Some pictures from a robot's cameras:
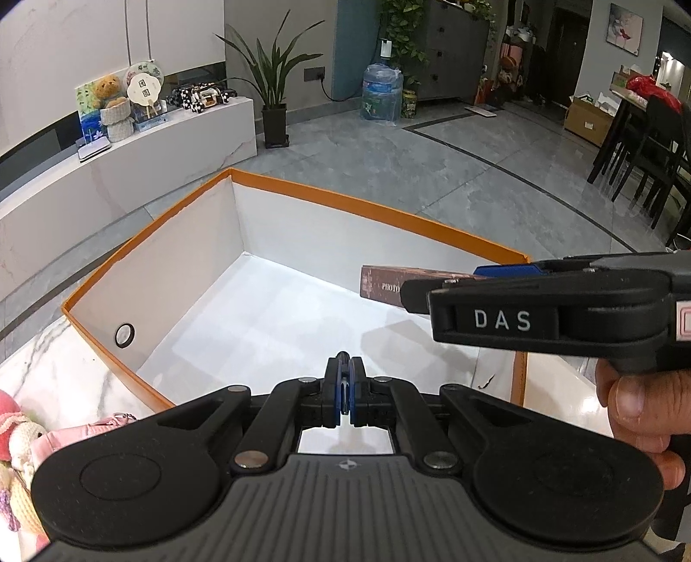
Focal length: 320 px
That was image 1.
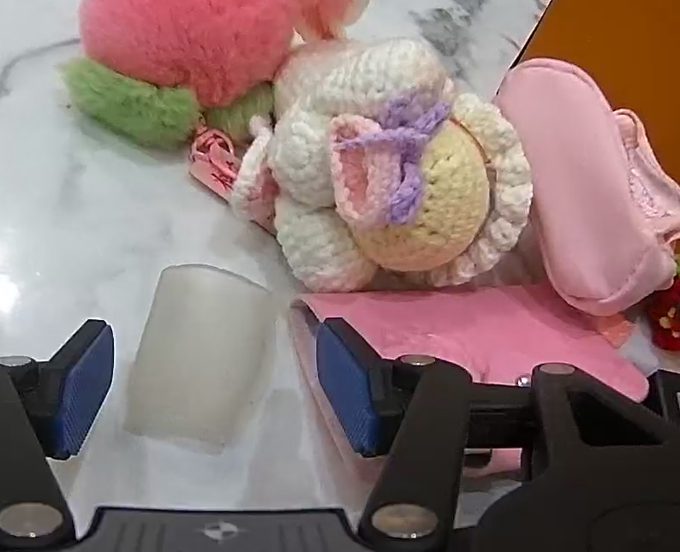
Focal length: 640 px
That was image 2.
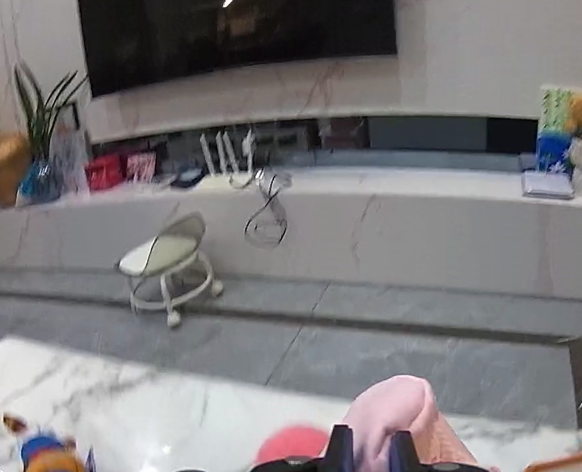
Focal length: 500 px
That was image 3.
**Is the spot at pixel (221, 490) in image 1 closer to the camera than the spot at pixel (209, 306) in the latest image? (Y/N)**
Y

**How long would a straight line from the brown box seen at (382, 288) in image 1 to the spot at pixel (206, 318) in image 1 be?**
0.20 m

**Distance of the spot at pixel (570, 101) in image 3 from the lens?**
1.32 m

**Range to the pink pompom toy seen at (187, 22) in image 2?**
0.20 m

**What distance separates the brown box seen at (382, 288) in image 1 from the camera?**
0.20 m

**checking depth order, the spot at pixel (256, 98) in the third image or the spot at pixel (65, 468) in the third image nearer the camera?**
the spot at pixel (65, 468) in the third image

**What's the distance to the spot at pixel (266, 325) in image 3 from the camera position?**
1.47 m

